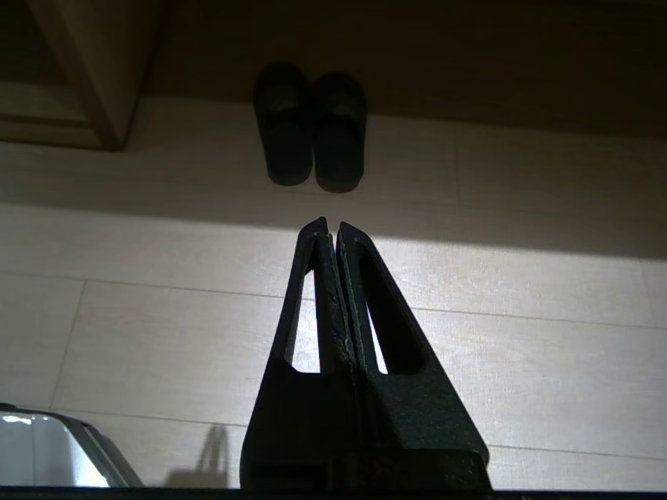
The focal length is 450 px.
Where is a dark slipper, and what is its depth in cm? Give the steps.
Position in the image: (280, 84)
Opposite edges: (258, 125), (309, 122)
Apparent span = √((309 − 258)² + (125 − 122)²) = 51 px
Real span ≈ 9.2 cm
Depth = focal length × real span ÷ apparent span = 450 × 9.2 ÷ 51 = 81.2 cm
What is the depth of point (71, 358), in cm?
65.3
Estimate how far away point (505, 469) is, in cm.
61.5
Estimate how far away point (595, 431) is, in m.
0.64
